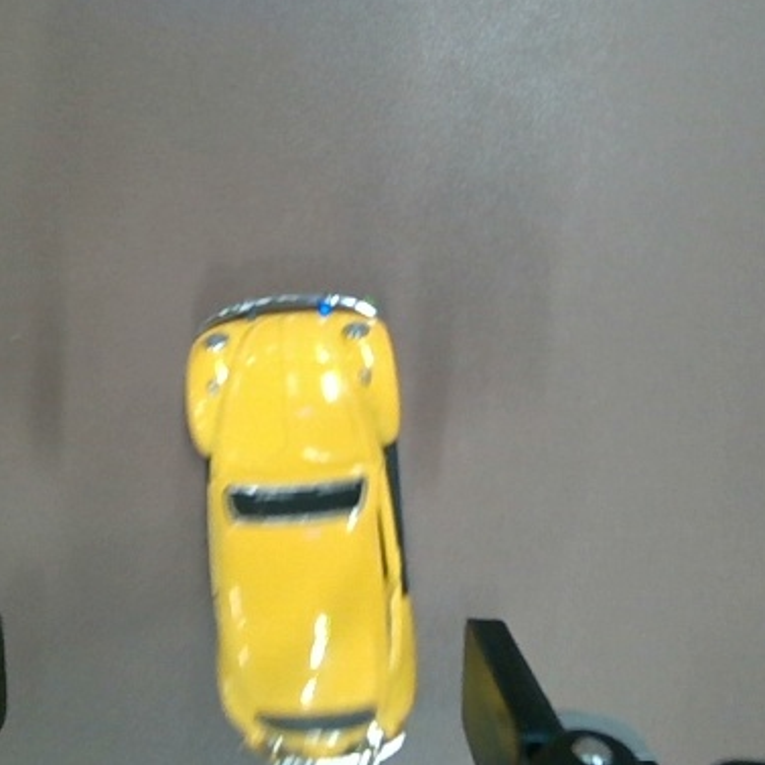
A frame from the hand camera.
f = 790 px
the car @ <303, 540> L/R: Right.
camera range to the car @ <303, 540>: 154 millimetres.
